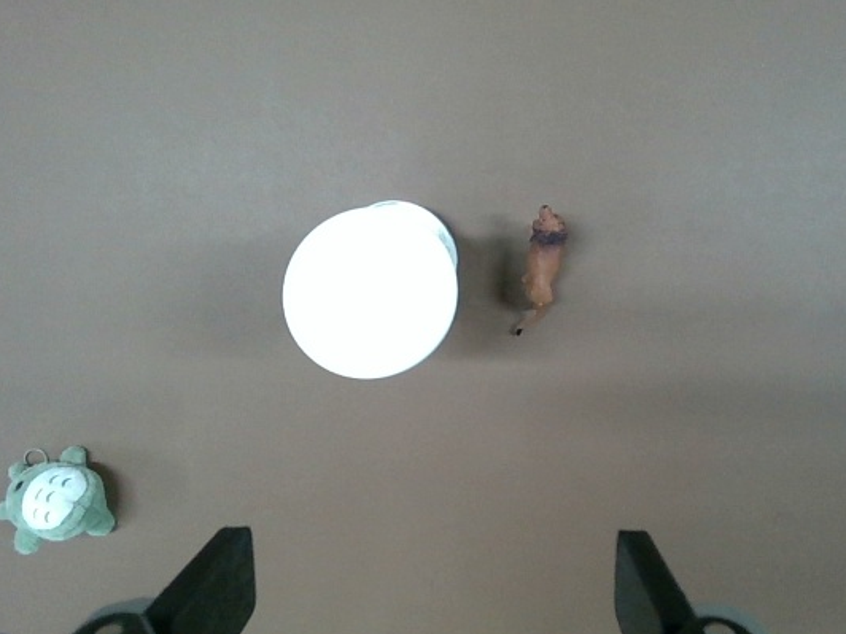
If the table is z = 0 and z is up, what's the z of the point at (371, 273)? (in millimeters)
Approx. 225 mm
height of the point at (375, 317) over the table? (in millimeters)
Approx. 230 mm
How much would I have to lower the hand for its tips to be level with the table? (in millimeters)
Approx. 477 mm
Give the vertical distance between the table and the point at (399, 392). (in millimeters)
Approx. 0 mm
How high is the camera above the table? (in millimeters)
Approx. 629 mm
